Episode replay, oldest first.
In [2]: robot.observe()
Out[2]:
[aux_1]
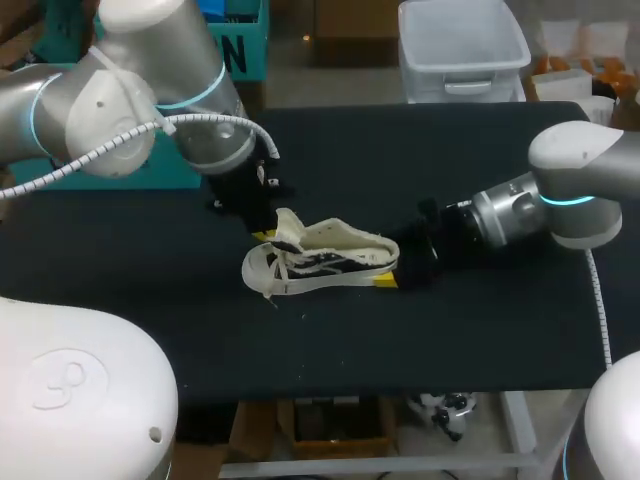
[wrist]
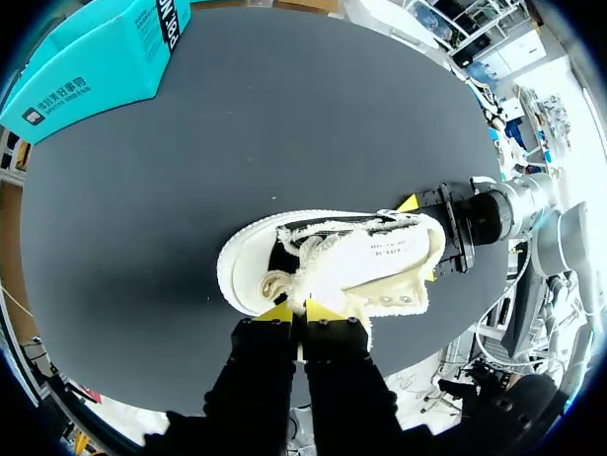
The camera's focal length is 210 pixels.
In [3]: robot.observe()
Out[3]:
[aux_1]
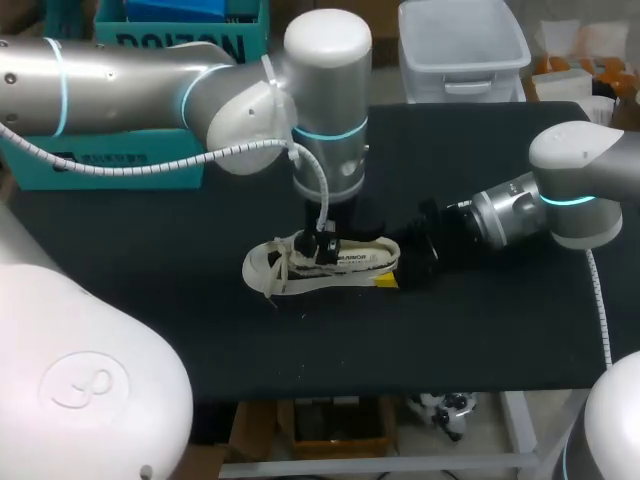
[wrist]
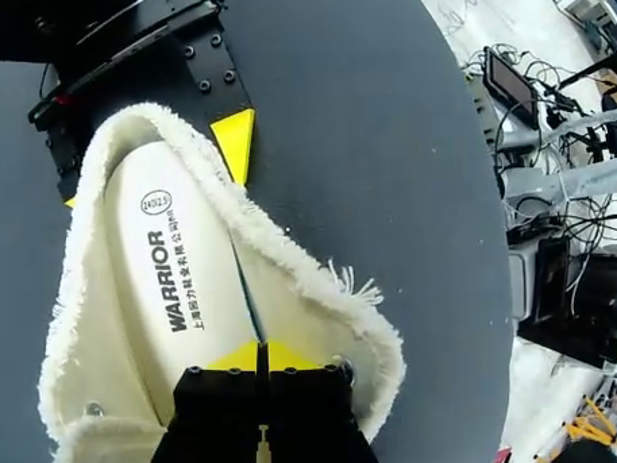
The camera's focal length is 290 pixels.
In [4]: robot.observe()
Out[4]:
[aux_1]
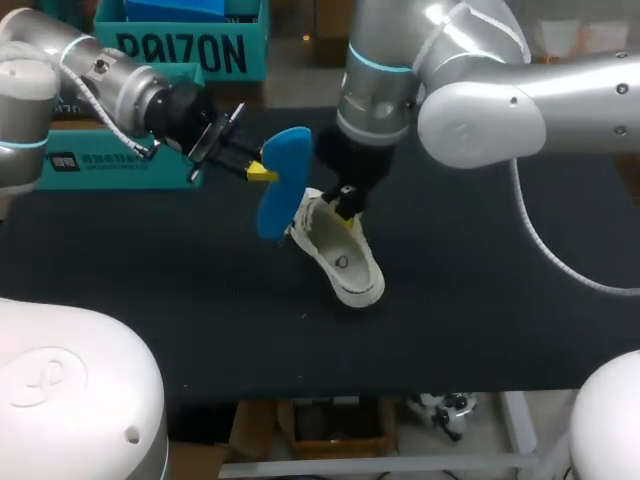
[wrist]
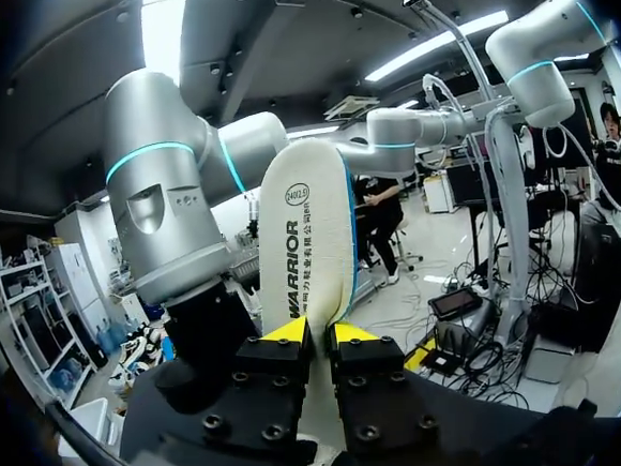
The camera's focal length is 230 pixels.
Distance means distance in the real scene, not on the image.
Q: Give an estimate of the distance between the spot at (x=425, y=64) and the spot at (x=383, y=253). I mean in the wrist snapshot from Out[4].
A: approximately 159.7 inches
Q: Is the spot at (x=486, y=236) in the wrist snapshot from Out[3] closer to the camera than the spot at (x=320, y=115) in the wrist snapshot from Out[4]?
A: yes
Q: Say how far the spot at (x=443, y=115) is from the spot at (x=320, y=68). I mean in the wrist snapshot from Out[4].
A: approximately 155.1 inches
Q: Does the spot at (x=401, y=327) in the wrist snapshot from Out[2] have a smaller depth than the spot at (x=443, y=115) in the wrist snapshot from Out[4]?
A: yes
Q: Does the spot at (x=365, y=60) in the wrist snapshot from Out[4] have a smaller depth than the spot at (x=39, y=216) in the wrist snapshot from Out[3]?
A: no
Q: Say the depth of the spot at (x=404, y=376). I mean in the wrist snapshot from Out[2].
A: approximately 46.5 inches
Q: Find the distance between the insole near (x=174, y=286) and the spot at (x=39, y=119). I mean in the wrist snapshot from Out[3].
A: approximately 5.4 inches
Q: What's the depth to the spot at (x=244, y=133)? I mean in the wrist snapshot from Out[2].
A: approximately 8.5 inches
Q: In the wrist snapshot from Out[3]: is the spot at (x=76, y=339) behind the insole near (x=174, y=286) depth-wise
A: no
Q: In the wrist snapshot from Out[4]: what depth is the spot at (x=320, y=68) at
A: approximately 135.2 inches
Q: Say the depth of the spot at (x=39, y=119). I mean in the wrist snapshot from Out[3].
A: approximately 4.0 inches
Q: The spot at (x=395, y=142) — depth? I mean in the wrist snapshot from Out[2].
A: approximately 10.7 inches
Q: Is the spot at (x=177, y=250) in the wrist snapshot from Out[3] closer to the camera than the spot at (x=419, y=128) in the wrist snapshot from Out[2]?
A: yes
